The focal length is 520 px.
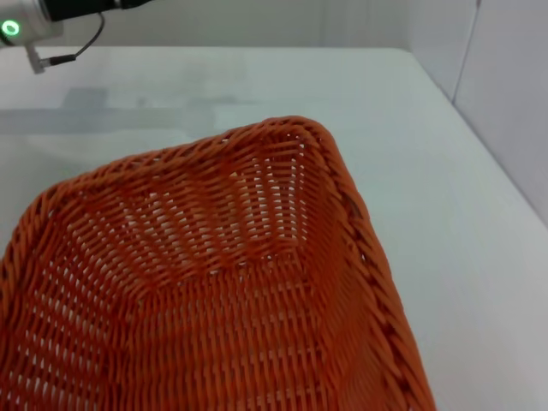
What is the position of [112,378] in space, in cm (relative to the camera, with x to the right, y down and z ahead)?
(-11.0, 11.3, 34.4)

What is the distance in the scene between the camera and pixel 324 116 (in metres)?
0.645

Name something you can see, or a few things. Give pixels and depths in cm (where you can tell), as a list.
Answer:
- basket [215,283]: 41.0 cm
- green light [11,28]

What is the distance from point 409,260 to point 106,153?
338 millimetres

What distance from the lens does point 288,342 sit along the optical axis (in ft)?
1.202

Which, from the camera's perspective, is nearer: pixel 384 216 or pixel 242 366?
pixel 242 366

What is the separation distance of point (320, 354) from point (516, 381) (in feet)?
0.437

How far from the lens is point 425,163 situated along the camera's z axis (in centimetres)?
56.6

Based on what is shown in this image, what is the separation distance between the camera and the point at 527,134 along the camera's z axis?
50.2 centimetres

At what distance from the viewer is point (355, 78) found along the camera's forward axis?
2.410 ft

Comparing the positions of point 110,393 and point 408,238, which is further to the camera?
point 408,238

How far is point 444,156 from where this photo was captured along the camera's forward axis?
57.8 centimetres

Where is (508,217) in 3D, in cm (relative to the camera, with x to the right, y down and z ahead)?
(21.6, 1.1, 49.4)

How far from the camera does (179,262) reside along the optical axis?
1.333 ft

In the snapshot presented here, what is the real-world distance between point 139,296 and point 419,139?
373 millimetres

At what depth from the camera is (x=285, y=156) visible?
0.388 metres

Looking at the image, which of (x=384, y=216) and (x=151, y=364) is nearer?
(x=151, y=364)

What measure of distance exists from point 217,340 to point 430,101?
46.1 cm
